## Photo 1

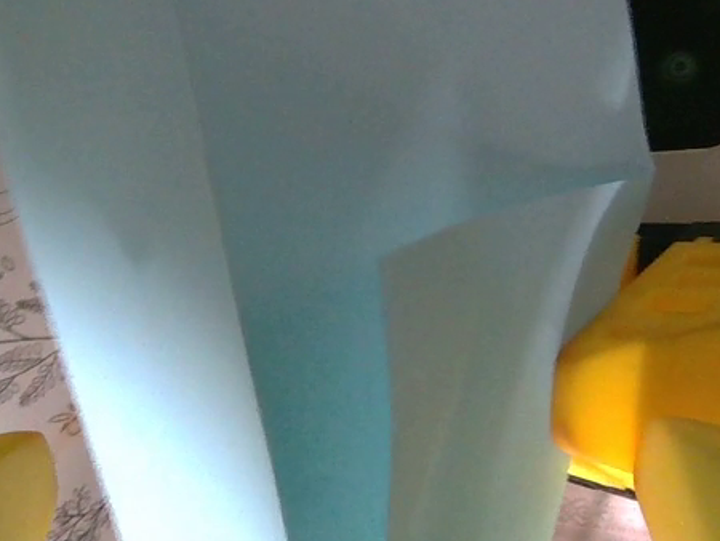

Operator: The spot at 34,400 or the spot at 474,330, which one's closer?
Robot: Between the spot at 474,330 and the spot at 34,400, the lens is nearest to the spot at 474,330.
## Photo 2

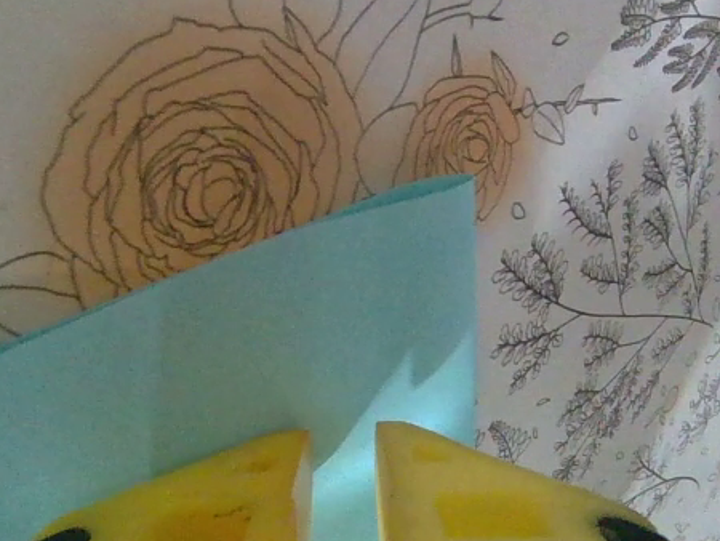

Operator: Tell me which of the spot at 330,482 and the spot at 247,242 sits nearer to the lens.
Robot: For the spot at 330,482 versus the spot at 247,242, closer to the camera is the spot at 247,242.
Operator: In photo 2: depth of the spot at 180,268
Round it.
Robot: The distance from the camera to the spot at 180,268 is 0.07m.
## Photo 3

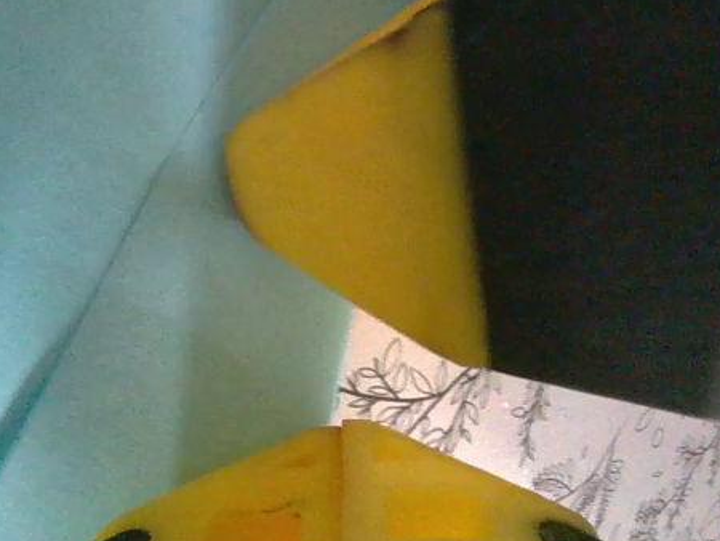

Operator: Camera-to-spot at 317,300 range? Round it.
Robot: From the lens, the spot at 317,300 is about 0.10m away.
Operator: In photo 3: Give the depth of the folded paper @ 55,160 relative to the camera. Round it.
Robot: Measured from the camera, the folded paper @ 55,160 is 0.07m away.
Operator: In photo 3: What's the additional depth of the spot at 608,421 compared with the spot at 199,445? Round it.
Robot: The depth offset of the spot at 608,421 relative to the spot at 199,445 is 0.08m.
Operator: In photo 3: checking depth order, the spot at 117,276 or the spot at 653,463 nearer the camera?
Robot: Measured from the camera, the closer of the spot at 117,276 and the spot at 653,463 is the spot at 117,276.
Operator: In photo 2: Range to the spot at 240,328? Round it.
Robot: Looking through the camera, the spot at 240,328 is about 0.08m away.
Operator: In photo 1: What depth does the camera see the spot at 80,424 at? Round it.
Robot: The camera is separated from the spot at 80,424 by 0.19m.
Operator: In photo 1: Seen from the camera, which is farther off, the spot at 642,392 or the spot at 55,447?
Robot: Depth comparison of the spot at 642,392 and the spot at 55,447: the farther is the spot at 55,447.
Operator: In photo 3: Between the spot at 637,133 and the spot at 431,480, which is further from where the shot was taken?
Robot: Comparing the spot at 431,480 with the spot at 637,133, the object at greater depth is the spot at 431,480.
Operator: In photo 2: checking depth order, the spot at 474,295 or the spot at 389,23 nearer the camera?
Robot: The nearer to the camera, of the spot at 474,295 and the spot at 389,23, is the spot at 389,23.
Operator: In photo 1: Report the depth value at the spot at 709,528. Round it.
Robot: The spot at 709,528 sits 0.08m from the camera.
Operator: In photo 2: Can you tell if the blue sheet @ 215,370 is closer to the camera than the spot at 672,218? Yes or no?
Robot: yes
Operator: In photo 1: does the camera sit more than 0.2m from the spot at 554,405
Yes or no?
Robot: no
